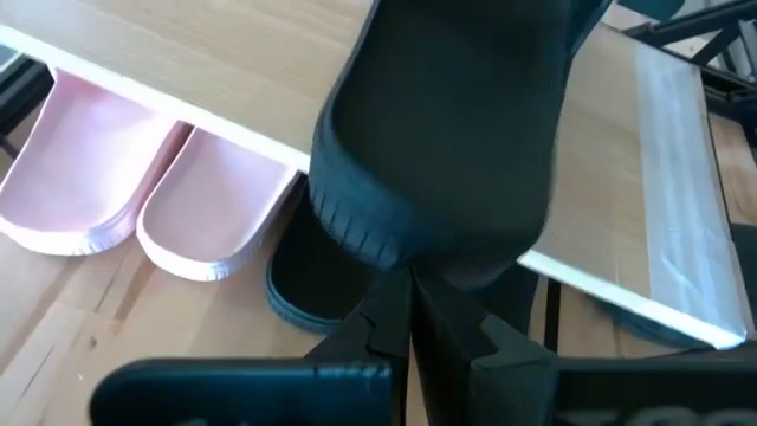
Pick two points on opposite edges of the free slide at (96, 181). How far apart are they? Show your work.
Real size ≈ 8.6 cm
Endpoints: (24, 146), (141, 203)
Size in pixels = √((141 − 24)² + (203 − 146)²) = 130 px
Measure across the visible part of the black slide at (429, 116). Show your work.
Real size ≈ 8.1 cm
Endpoints: (333, 89), (552, 151)
Size in pixels = √((552 − 333)² + (151 − 89)²) = 228 px
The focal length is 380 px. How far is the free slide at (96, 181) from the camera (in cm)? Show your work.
Distance = focal length × real size / size in pixels = 380 × 8.6 / 130 = 25.1 cm
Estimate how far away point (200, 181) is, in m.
0.269
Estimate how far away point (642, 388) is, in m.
0.036
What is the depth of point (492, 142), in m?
0.133
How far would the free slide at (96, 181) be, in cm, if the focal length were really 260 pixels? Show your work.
Distance = focal length × real size / size in pixels = 260 × 8.6 / 130 = 17.2 cm
